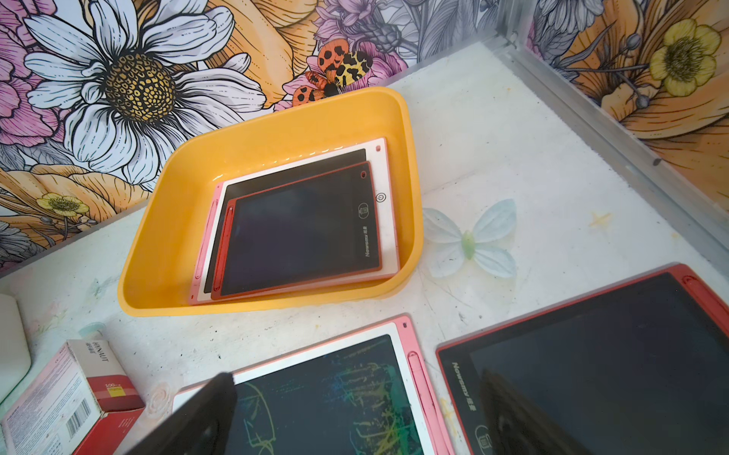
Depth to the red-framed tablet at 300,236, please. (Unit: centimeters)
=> Along the camera's viewing axis, the red-framed tablet at 300,236 is 33.4 centimeters out.
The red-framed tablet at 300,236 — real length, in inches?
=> At full length, the red-framed tablet at 300,236 measures close to 9.0 inches.
